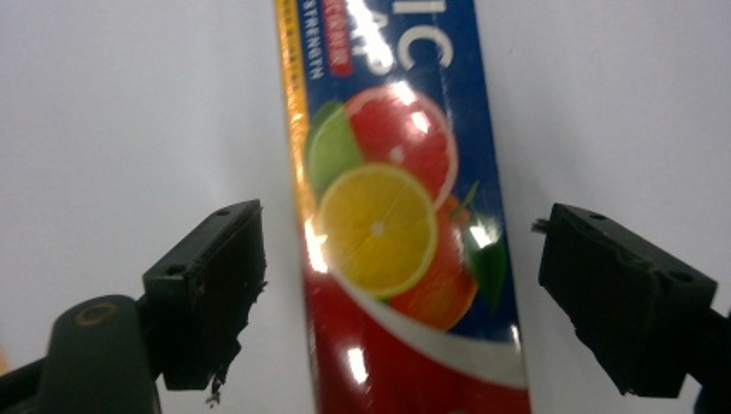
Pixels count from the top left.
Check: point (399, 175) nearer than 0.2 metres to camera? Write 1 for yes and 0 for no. 1
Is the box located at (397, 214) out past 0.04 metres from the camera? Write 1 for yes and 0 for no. 1
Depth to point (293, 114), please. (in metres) about 0.092 metres
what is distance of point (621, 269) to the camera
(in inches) about 2.8 inches
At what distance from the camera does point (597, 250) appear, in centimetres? about 7.6 centimetres
